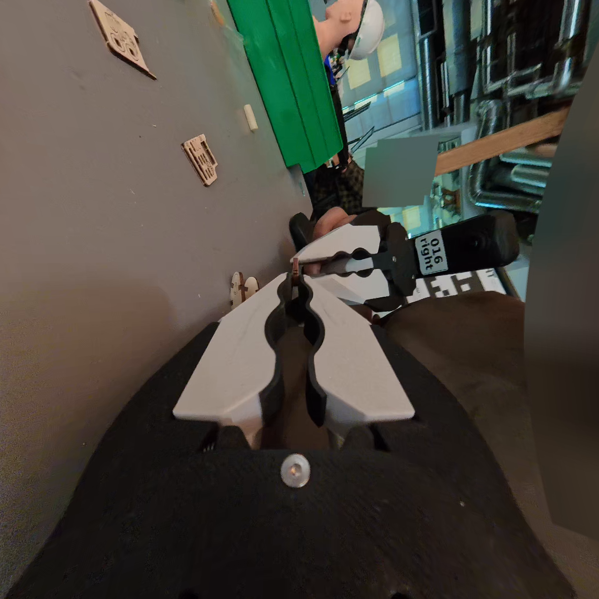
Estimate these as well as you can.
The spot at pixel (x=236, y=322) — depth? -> 0.095 m
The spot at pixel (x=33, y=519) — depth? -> 0.065 m
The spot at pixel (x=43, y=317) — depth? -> 0.076 m
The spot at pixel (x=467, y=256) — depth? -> 0.217 m
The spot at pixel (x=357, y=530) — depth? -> 0.043 m
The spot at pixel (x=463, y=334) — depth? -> 0.294 m
